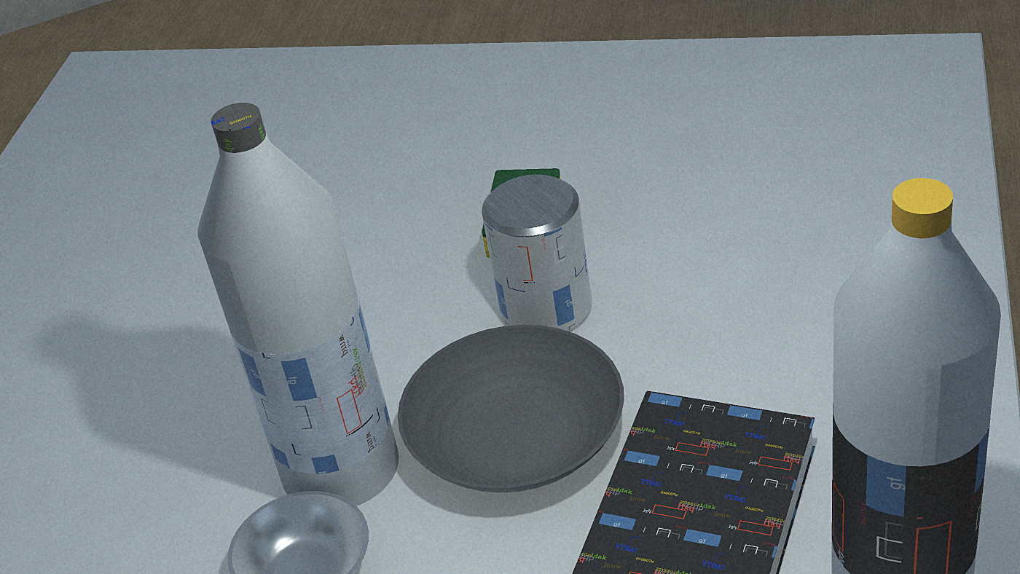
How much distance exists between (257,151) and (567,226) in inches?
11.44

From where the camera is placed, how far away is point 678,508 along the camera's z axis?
101.2 cm

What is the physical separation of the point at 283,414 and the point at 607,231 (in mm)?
373

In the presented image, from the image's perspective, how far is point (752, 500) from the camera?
100.9 cm

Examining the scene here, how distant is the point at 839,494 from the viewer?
911 millimetres

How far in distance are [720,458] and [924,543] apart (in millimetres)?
181

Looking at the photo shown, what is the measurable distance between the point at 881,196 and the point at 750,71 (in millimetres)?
225

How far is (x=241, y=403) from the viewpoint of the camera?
118.7 cm

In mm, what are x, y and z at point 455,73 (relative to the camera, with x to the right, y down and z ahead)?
(-53, -210, 1506)

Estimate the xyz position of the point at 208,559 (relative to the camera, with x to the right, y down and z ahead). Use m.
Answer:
(-0.211, 0.191, 1.072)

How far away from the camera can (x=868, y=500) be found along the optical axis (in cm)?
88.4

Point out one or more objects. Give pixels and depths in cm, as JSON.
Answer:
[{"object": "bottle", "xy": [912, 396], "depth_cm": 81.5}]

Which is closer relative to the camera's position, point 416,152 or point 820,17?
point 416,152

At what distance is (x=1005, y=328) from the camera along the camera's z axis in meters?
1.14

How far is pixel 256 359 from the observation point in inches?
39.42

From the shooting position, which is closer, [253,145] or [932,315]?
[932,315]

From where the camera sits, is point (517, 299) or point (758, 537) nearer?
point (758, 537)

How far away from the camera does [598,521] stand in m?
1.01
